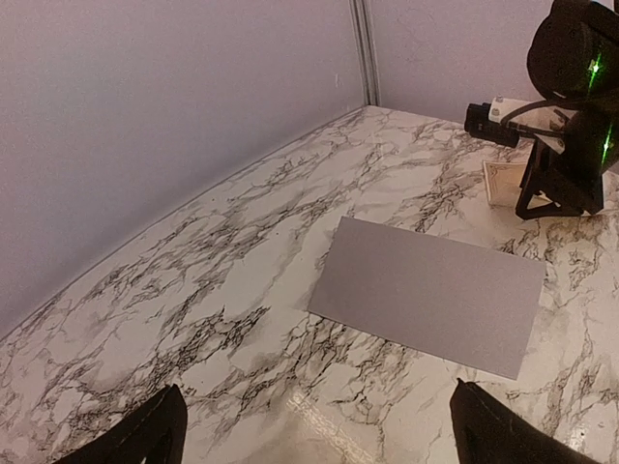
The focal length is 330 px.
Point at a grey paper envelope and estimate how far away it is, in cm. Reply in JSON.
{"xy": [452, 300], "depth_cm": 28.0}
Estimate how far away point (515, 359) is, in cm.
23.9
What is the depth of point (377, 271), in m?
0.322
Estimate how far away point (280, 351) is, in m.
0.310
